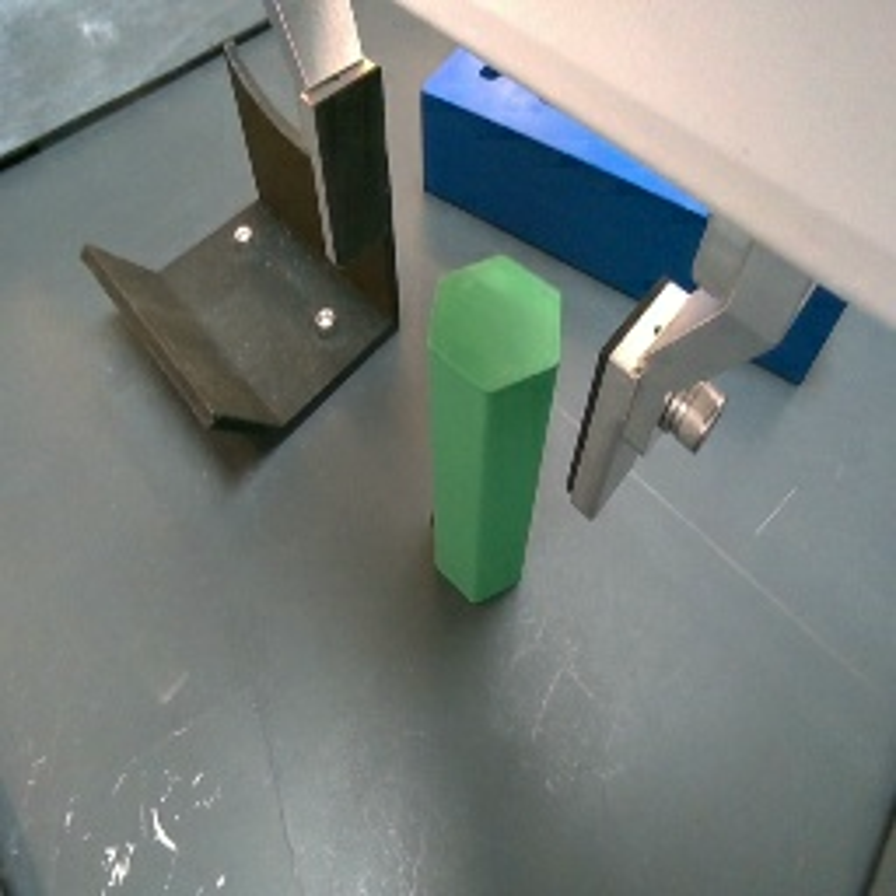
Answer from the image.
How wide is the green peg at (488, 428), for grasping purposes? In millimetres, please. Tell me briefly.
The true width of the green peg at (488, 428) is 34 millimetres.

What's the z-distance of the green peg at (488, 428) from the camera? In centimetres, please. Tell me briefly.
Relative to the camera, the green peg at (488, 428) sits at a depth of 15.2 centimetres.

